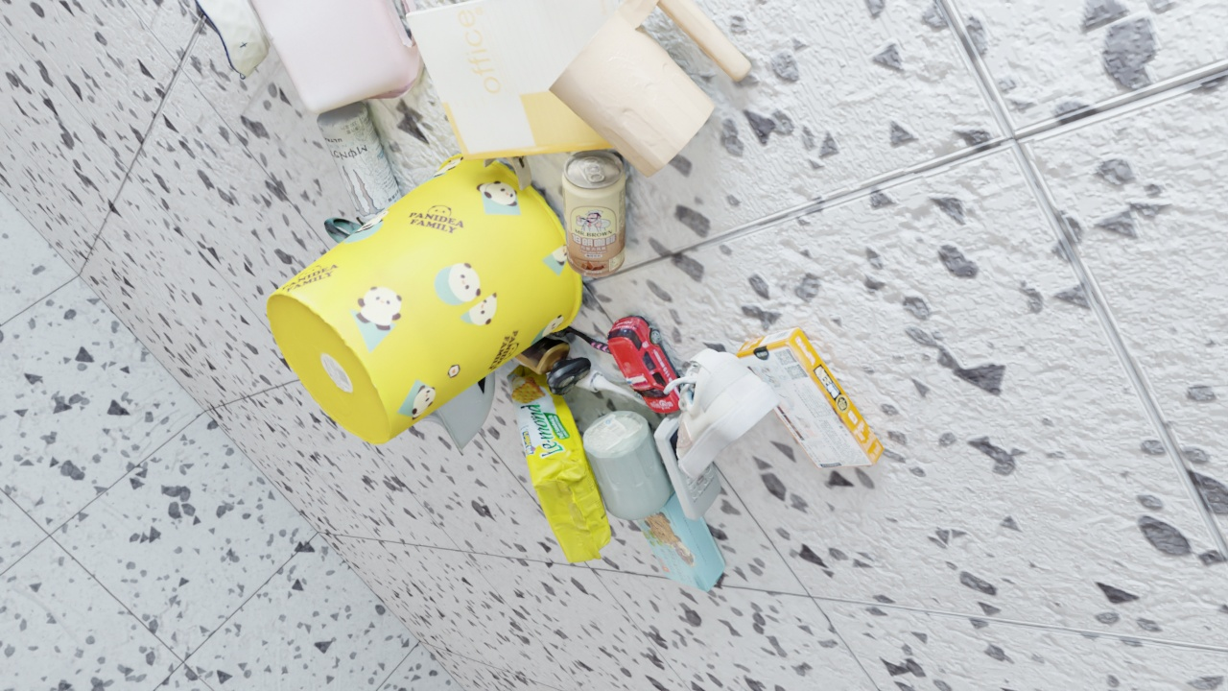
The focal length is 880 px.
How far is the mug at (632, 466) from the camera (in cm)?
103.3
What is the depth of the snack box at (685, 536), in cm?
116.9
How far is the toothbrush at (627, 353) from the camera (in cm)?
101.4
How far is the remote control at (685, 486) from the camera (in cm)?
102.5
